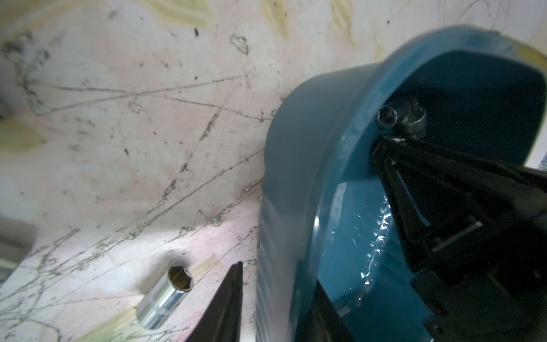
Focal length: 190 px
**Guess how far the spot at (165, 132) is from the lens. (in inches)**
4

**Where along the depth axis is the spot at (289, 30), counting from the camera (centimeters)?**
10

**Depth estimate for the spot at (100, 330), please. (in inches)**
4

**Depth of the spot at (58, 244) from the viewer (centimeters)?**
9

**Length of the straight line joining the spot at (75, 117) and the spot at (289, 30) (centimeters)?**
10

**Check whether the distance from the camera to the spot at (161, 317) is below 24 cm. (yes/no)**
yes

